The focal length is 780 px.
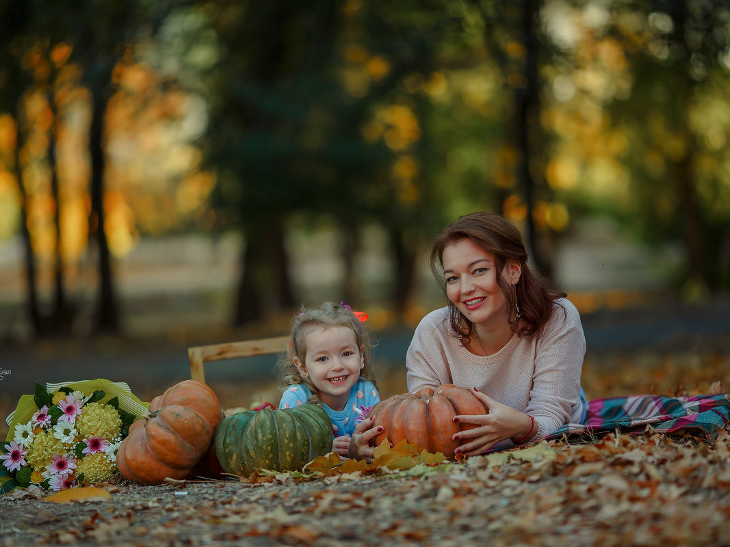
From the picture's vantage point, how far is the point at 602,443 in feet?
12.7

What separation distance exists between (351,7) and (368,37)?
237 cm

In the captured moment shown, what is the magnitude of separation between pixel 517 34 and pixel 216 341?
8470mm

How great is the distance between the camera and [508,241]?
4373 millimetres

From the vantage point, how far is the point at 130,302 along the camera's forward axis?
2908cm

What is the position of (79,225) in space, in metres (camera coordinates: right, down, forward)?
(-9.59, -1.59, 26.13)

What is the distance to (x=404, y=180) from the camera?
1813 centimetres

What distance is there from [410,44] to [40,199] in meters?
14.3

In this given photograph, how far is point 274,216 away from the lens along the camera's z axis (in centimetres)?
1456

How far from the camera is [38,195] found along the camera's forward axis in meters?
22.1

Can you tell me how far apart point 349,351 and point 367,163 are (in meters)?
10.0

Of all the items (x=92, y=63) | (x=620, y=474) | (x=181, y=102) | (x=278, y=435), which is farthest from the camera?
(x=181, y=102)

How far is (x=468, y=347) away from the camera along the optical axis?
468 cm

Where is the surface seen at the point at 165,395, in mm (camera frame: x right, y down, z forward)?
(-1153, 707, 4516)

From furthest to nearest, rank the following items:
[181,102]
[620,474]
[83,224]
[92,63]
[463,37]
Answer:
1. [83,224]
2. [181,102]
3. [463,37]
4. [92,63]
5. [620,474]

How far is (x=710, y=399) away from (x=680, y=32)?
6.97 metres

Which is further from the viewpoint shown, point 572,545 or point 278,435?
point 278,435

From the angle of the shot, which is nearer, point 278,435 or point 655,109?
point 278,435

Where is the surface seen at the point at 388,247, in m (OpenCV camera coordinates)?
(0.69, -0.75, 22.38)

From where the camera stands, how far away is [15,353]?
51.6 feet

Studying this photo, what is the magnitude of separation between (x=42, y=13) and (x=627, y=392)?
8850mm

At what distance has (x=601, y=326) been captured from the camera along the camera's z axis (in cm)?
1358

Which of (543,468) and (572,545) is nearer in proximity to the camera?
(572,545)
